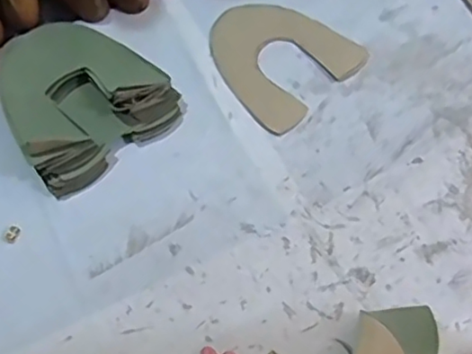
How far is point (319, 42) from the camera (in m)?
0.702
